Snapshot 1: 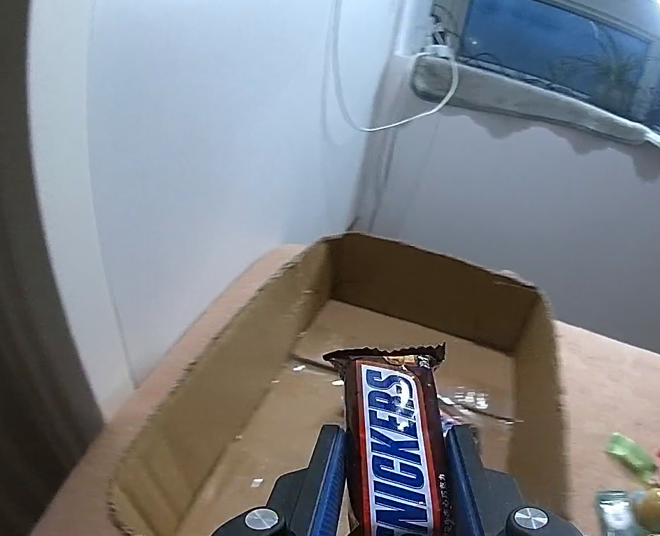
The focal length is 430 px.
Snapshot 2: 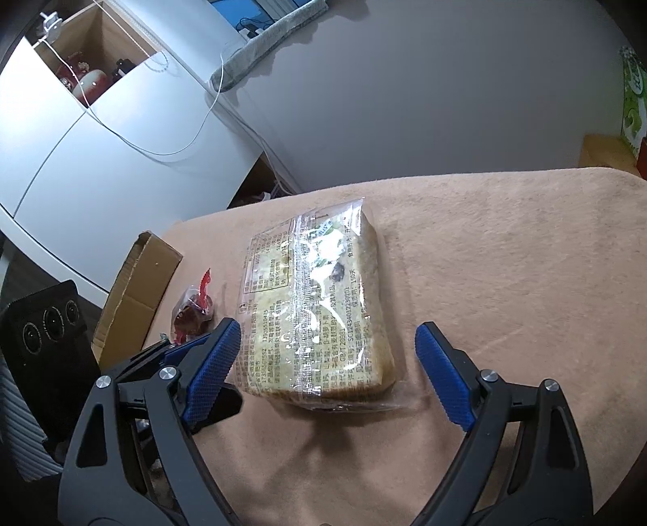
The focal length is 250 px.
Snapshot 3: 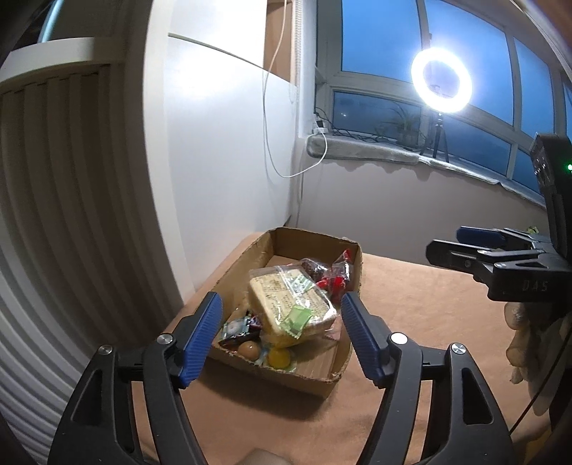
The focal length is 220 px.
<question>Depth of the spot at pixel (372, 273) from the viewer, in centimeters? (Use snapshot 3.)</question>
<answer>Depth: 37.6 centimeters.</answer>
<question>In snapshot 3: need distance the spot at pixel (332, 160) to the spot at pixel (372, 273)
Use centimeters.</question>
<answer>About 51.2 centimeters.</answer>
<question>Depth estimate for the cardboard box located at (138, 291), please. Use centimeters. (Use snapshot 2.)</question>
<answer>That's 28.5 centimeters.</answer>
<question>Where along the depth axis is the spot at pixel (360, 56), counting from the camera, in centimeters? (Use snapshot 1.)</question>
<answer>Somewhere near 54.5 centimeters.</answer>
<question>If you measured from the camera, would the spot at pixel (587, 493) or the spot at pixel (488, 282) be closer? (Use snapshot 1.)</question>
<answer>Looks like the spot at pixel (587, 493).</answer>
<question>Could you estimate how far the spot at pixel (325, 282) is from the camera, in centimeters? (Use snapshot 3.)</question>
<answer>30.0 centimeters or so.</answer>
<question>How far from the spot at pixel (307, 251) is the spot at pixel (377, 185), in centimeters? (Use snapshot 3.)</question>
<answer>Close to 51.3 centimeters.</answer>
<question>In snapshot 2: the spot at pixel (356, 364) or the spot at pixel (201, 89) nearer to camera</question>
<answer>The nearer one is the spot at pixel (356, 364).</answer>
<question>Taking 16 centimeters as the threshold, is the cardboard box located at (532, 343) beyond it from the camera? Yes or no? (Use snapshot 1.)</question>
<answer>Yes.</answer>
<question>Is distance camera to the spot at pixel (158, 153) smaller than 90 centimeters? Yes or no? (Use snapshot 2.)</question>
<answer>Yes.</answer>
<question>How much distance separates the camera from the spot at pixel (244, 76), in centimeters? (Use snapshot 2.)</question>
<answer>Its depth is about 52.2 centimeters.</answer>
